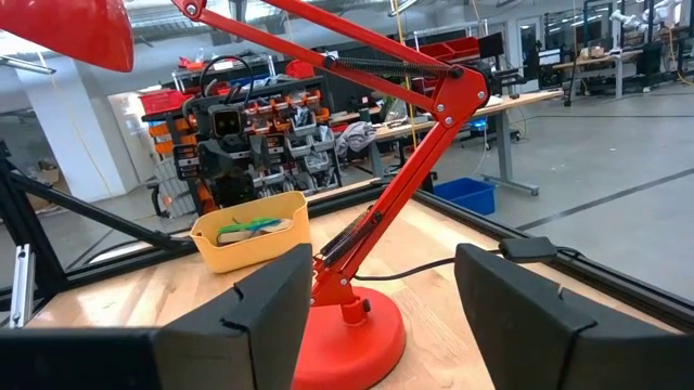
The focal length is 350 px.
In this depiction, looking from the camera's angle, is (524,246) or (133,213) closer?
(524,246)

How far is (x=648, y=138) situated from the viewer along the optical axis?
3.472 metres

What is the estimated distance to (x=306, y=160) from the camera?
7.575 feet

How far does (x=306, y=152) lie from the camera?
2257mm

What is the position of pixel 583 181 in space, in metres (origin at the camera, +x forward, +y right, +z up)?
(2.782, 1.873, 0.124)

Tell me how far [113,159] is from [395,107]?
3858 mm

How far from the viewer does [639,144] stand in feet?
11.013

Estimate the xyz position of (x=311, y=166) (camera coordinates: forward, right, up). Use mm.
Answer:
(2321, -239, 202)

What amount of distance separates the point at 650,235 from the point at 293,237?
215.1 centimetres

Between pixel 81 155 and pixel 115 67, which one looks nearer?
pixel 115 67

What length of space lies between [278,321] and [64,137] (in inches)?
229.00

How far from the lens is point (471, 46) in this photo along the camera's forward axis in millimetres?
3881

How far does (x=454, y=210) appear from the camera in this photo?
62.4cm

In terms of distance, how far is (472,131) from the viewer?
4.597 metres

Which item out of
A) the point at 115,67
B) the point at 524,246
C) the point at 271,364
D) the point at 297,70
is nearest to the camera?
the point at 271,364

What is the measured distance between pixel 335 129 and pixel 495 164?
1.922 m

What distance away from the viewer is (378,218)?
308mm
